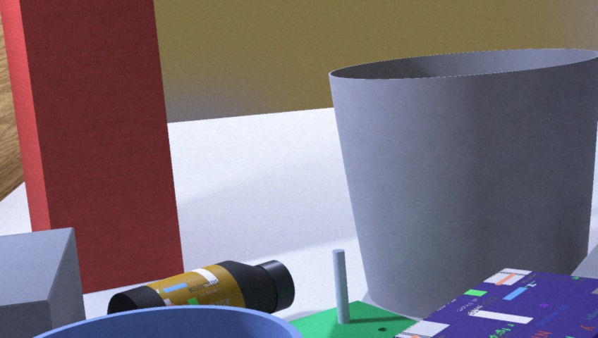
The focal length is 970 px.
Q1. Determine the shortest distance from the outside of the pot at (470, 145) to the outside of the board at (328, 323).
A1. Roughly 0.022 m.

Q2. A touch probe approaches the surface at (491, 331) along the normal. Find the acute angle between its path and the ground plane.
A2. Roughly 90 degrees.

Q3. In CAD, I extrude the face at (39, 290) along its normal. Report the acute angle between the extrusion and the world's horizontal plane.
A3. Roughly 90 degrees.

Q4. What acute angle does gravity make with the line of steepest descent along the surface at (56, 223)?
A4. Roughly 0 degrees.

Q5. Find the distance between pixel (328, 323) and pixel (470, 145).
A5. Roughly 0.124 m.

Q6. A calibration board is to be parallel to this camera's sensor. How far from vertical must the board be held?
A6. Roughly 10 degrees.

